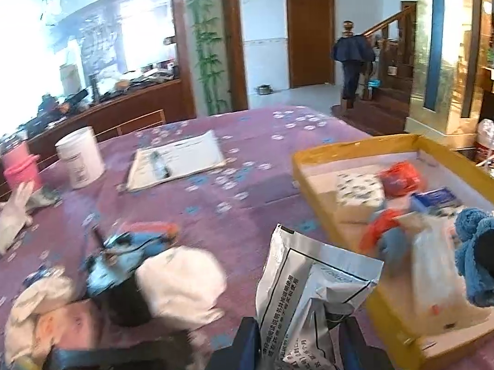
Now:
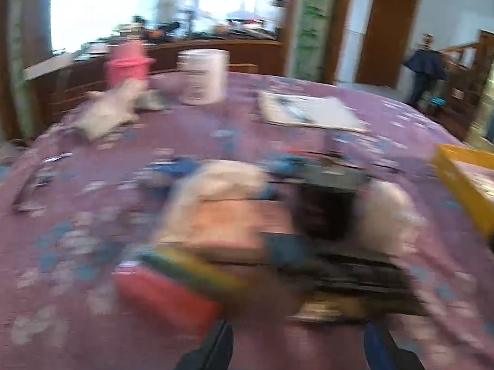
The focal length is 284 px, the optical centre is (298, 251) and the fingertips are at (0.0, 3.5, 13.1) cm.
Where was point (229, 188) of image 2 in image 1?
[39, 305]
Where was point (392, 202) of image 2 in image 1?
[158, 279]
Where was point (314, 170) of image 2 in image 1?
[96, 268]
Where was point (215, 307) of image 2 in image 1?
out of view
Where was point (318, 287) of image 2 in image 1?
out of view
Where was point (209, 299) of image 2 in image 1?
out of view
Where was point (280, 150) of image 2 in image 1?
[121, 228]
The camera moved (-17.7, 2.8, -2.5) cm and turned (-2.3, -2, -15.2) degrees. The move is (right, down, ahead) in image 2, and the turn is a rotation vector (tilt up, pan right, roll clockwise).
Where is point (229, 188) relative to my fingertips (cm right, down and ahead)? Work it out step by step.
Same point in image 1: (39, 305)
Lens distortion: too large to triangulate
Estimated depth ≈ 21.1 cm
Right of the camera ≈ -5.4 cm
Down from the camera ≈ -4.8 cm
Offset = (right, down, depth) - fingertips = (-5.4, -4.8, 21.1) - (0.0, 3.5, 13.1) = (-5.4, -8.3, 8.0) cm
Between the fingers? no
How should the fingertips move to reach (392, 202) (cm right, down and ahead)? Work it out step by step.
Same point in image 1: (158, 279)
Lens distortion: too large to triangulate
Estimated depth ≈ 21.1 cm
Right of the camera ≈ 7.3 cm
Down from the camera ≈ -3.8 cm
Offset = (right, down, depth) - fingertips = (7.3, -3.8, 21.1) - (0.0, 3.5, 13.1) = (7.3, -7.3, 8.0) cm
Between the fingers? no
